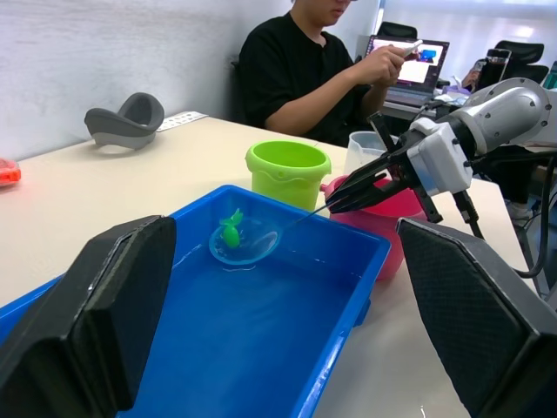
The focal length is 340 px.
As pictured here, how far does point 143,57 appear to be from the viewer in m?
0.786

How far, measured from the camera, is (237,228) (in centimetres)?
39.5

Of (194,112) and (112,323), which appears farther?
(194,112)

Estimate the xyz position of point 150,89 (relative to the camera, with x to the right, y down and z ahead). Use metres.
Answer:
(-0.302, -0.290, 0.829)

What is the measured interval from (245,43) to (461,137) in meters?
0.852

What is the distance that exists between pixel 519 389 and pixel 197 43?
3.292 ft

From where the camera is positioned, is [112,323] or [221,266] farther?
[221,266]

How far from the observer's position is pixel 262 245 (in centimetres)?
38.7

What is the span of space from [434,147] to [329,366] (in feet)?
0.564

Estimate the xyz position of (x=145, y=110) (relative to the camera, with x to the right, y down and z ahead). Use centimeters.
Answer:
(-28.3, -21.5, 74.6)

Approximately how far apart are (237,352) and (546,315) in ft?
0.837

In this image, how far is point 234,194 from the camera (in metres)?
0.395

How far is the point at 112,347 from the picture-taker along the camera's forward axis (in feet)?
0.197

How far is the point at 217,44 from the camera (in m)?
0.970

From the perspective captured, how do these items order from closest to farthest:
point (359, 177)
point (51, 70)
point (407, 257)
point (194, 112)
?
point (407, 257), point (359, 177), point (51, 70), point (194, 112)

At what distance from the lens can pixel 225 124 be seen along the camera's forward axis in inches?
35.98

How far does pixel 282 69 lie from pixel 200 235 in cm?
74.0

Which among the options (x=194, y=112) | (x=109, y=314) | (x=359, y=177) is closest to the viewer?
(x=109, y=314)

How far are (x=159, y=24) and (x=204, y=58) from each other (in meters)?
0.168

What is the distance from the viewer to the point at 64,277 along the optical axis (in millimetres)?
61

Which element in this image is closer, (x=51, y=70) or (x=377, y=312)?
(x=377, y=312)

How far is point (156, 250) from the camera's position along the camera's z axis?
7.9 cm

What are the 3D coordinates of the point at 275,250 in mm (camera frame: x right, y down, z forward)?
(0, 48, 388)
